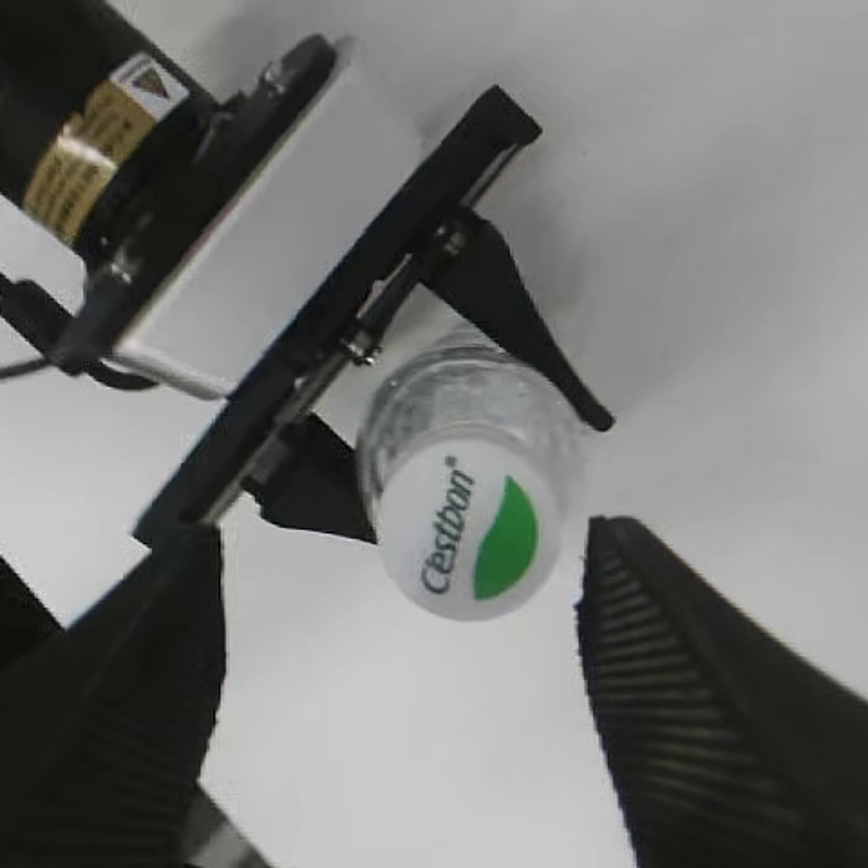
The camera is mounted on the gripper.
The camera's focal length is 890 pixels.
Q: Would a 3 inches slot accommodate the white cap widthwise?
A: Yes.
